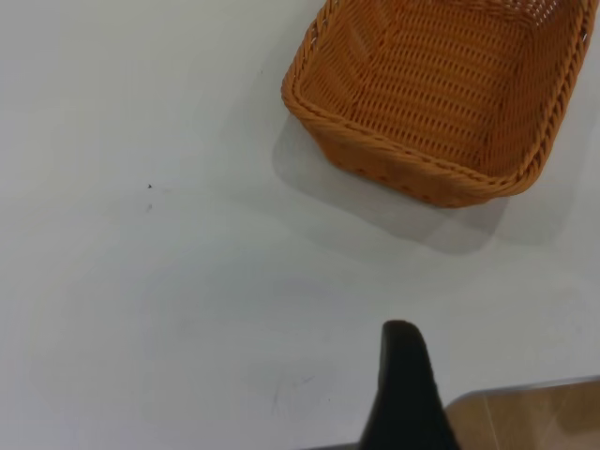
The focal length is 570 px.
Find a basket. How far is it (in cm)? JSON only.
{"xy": [442, 93], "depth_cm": 52.9}
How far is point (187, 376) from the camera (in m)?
0.425
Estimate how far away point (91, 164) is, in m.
0.510
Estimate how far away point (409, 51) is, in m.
0.548
